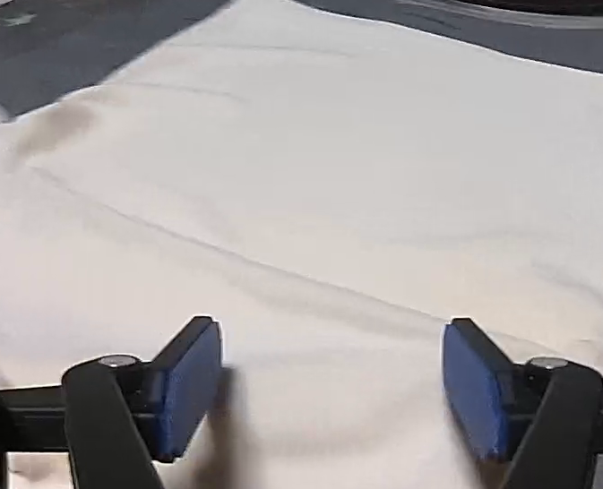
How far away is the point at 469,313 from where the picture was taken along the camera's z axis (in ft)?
0.660

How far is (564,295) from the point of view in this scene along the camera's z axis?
0.661 ft

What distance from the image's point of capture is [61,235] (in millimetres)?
233

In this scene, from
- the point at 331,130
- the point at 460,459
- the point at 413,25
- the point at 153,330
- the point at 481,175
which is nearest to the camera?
the point at 460,459

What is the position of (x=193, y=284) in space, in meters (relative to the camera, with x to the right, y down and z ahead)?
(-0.034, 0.013, 0.211)

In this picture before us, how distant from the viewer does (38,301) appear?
0.680 ft

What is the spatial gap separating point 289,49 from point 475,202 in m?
0.160

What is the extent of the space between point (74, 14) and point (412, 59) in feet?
0.857

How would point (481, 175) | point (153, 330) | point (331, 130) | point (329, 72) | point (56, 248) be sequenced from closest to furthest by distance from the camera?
point (153, 330)
point (56, 248)
point (481, 175)
point (331, 130)
point (329, 72)

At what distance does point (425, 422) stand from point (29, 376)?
0.112m

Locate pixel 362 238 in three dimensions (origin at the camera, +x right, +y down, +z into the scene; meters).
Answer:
(0.021, -0.002, 0.233)

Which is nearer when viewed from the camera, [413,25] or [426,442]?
[426,442]

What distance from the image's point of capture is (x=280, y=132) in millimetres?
293

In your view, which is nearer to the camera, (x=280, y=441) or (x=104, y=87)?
(x=280, y=441)

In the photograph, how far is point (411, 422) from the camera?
0.563 ft

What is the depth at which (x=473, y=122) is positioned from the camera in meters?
0.289

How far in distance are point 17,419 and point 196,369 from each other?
1.53 inches

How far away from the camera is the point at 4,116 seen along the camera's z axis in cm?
32.5

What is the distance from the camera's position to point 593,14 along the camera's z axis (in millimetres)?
414

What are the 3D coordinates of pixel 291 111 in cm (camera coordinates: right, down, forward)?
(-0.5, -6.2, 30.5)

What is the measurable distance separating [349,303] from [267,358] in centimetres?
3.3

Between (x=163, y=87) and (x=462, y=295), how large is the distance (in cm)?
19.4

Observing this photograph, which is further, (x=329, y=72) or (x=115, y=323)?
(x=329, y=72)
